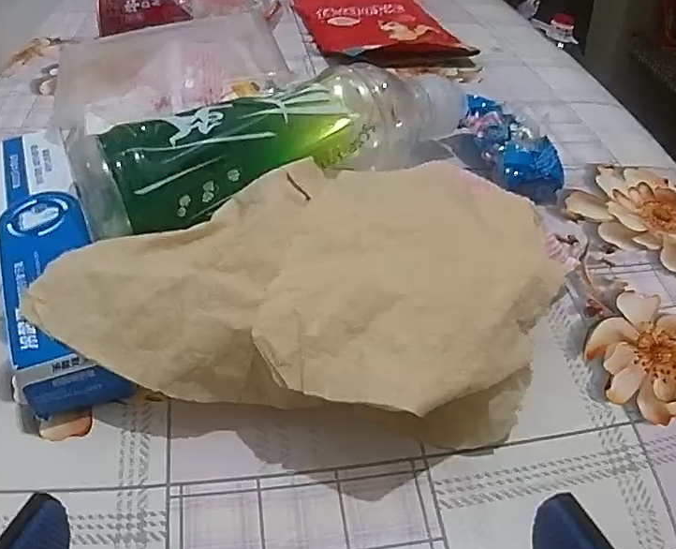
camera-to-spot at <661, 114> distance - 1127 millimeters.
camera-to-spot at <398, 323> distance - 195 millimeters.
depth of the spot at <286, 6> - 612 millimeters.
